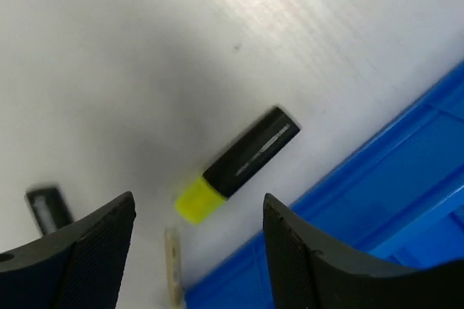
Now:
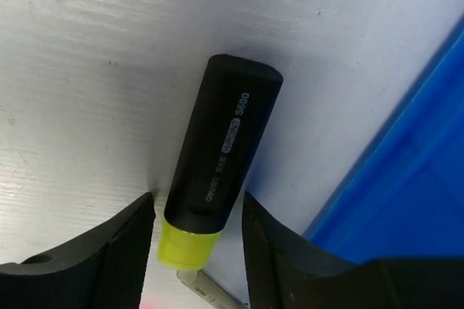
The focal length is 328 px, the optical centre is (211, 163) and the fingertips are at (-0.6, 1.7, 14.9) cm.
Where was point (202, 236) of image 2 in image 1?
[215, 198]
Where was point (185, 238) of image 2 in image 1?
[208, 193]
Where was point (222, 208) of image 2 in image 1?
[238, 184]
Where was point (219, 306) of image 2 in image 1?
[175, 275]
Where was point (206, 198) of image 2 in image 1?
[236, 173]
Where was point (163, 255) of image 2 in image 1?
[185, 203]
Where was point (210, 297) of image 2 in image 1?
[175, 262]
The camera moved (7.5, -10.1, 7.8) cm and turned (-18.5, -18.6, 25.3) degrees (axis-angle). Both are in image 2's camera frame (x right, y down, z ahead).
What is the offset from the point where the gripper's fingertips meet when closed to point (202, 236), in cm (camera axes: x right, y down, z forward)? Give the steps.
Same point in image 1: (215, 198)
Lens distortion: small
Without the rotation = (215, 198) rotated by (18.5, 18.6, -25.3) degrees = (316, 62)
Parallax in y = 62 - 236 = -174 px
Pixels from centre = 62 - 163 = -101 px
Depth = (focal length * move down - pixels from centre * move ahead) / parallax = (328 * (-10.1) - (-101) * 7.8) / (-174) = (-3312.8 - (-787.8)) / (-174) = -2525 / (-174) = 14.5 cm
Right of the camera = (x - centre x) * depth / focal length = (202 - 211) * 14.5 / 328 = -0.4 cm
Down from the camera = (y - centre y) * depth / focal length = (236 - 163) * 14.5 / 328 = 3.2 cm
From the fingertips = (right, down, depth) - fingertips = (-0.4, 3.2, 14.5) - (-0.6, 1.7, 14.9) = (0.2, 1.5, -0.4) cm
Between the fingers? yes
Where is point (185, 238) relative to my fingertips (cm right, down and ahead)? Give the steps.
Same point in image 1: (208, 193)
Lens distortion: small
Without the rotation = (208, 193) rotated by (18.5, 18.6, -25.3) degrees = (306, 60)
Parallax in y = 60 - 238 = -178 px
Pixels from centre = 60 - 163 = -103 px
Depth = (focal length * move down - pixels from centre * move ahead) / parallax = (328 * (-10.1) - (-103) * 7.8) / (-178) = (-3312.8 - (-803.4)) / (-178) = -2509.4 / (-178) = 14.1 cm
Right of the camera = (x - centre x) * depth / focal length = (185 - 211) * 14.1 / 328 = -1.1 cm
Down from the camera = (y - centre y) * depth / focal length = (238 - 163) * 14.1 / 328 = 3.2 cm
From the fingertips = (right, down, depth) - fingertips = (-1.1, 3.2, 14.1) - (-0.6, 1.7, 14.9) = (-0.5, 1.5, -0.8) cm
Between the fingers? yes
